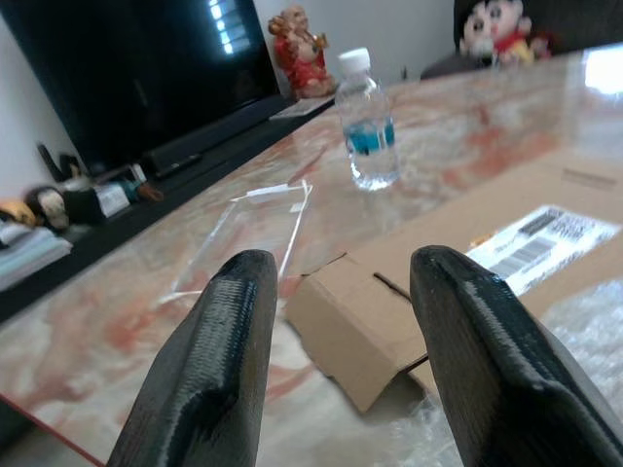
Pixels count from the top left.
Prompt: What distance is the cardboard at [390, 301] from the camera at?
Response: Judging by eye, the cardboard at [390, 301] is 0.233m from the camera.

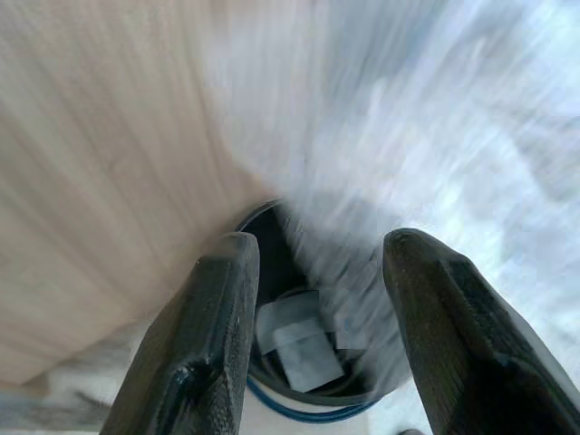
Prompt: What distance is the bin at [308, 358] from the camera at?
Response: Judging by eye, the bin at [308, 358] is 0.658m from the camera.

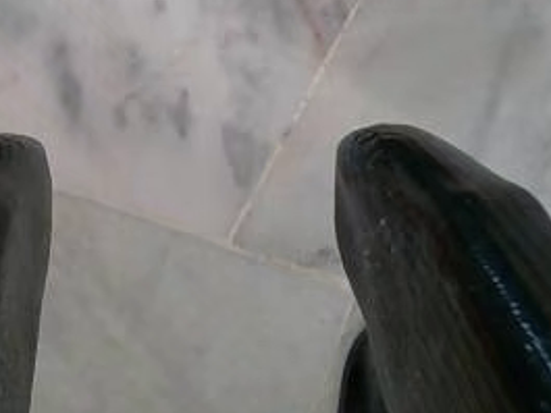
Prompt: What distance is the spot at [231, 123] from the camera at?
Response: Judging by eye, the spot at [231, 123] is 0.695m from the camera.

